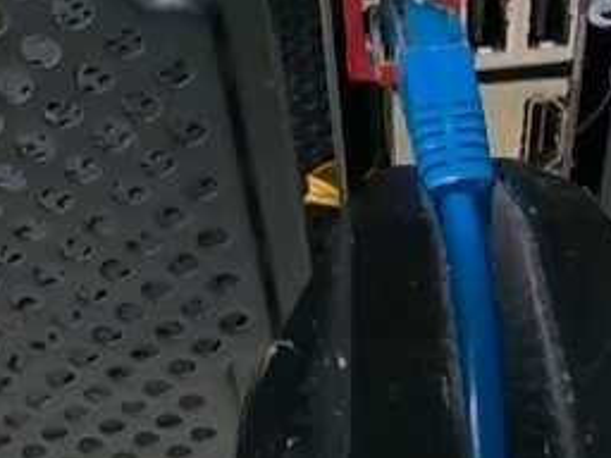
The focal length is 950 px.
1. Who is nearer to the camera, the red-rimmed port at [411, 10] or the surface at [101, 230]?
The red-rimmed port at [411, 10]
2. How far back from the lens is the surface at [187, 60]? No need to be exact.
13 cm
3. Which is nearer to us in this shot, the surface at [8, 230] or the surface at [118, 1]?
The surface at [118, 1]
